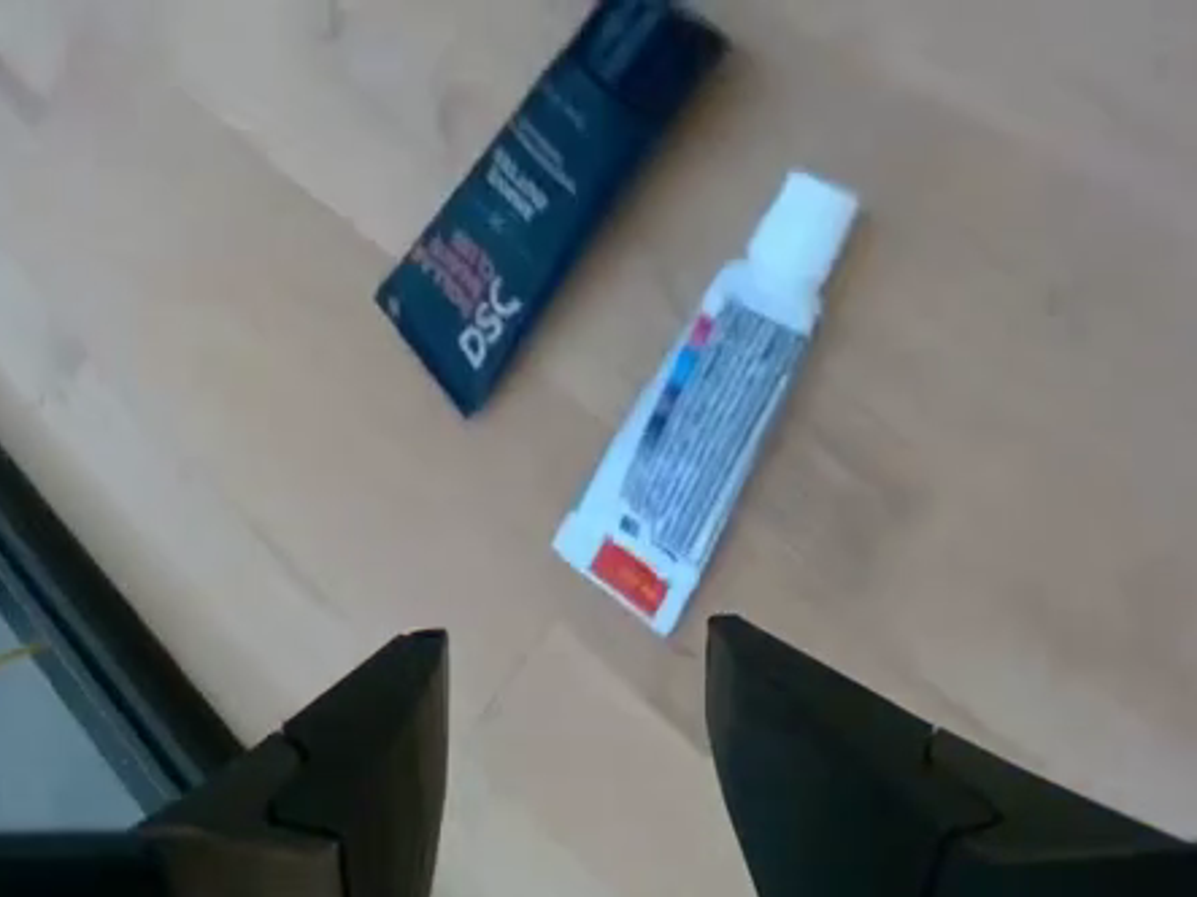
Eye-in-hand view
<question>Would you mind estimating how wide the white tube is in meters? Number only.</question>
<answer>0.026</answer>
<question>Let me know the length of the white tube. (in meters) Number only.</question>
<answer>0.102</answer>
